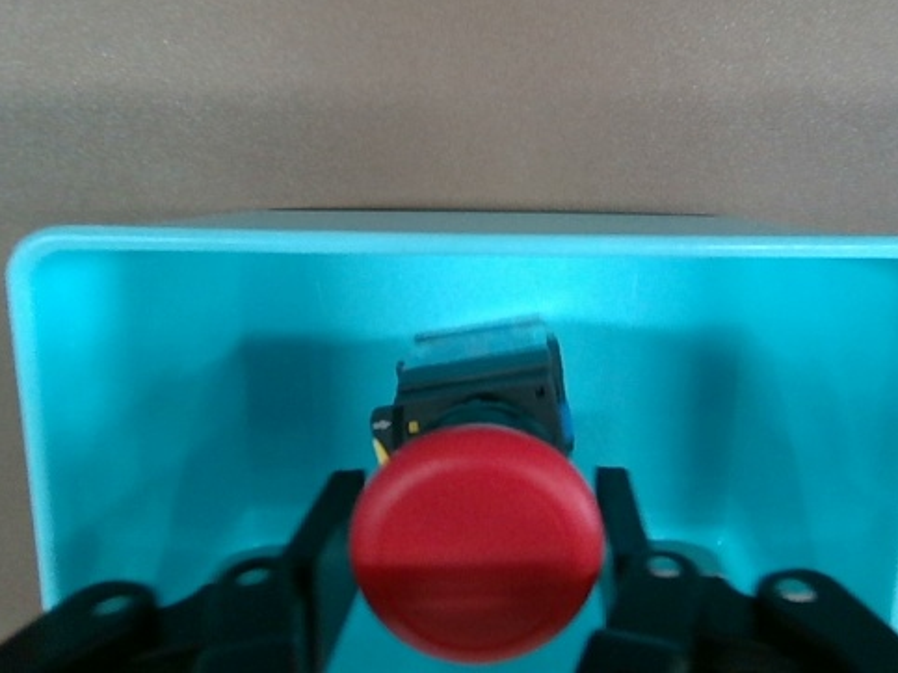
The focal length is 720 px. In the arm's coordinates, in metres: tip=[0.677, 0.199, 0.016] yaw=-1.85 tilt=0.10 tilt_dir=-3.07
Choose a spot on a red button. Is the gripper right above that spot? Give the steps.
Red button: pixel (478, 562)
Where the gripper would land: (483, 451)
Gap right in the image ≈ 0.002 m
Gap up in the image ≈ 0.021 m (measured in the arm's xy plane; from this camera angle, the point appears below the landing spot)
Image right, in the arm's axes = (cos(yaw), sin(yaw)) = (cos(-1.85), sin(-1.85)) = (-0.276, -0.961)
Image up, in the arm's axes = (-sin(yaw), cos(yaw)) = (0.961, -0.276)
Move = gap right × image right + gap up × image up = 0.002 × (-0.276, -0.961) + 0.021 × (0.961, -0.276) = (0.020, -0.008) m
New position = tip + move = (0.677, 0.199) + (0.020, -0.008) = (0.697, 0.191) m
Distance to move = √(0.020² + (-0.008)²) = 0.022 m
Lined up (within 0.02 m)? 0.022 ≥ 0.02, so no
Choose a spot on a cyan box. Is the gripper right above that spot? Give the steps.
Cyan box: pixel (818, 376)
Where the gripper would land: (483, 451)
Gap right in the image ≈ 0.071 m
Gap up in the image ≈ 0.034 m
Image right, in the arm's axes = (cos(yaw), sin(yaw)) = (cos(-1.85), sin(-1.85)) = (-0.276, -0.961)
Image up, in the arm's axes = (-sin(yaw), cos(yaw)) = (0.961, -0.276)
Move = gap right × image right + gap up × image up = 0.071 × (-0.276, -0.961) + 0.034 × (0.961, -0.276) = (0.013, -0.078) m
New position = tip + move = (0.677, 0.199) + (0.013, -0.078) = (0.690, 0.121) m
Distance to move = √(0.013² + (-0.078)²) = 0.079 m
Lined up (within 0.02 m)? 0.079 ≥ 0.02, so no
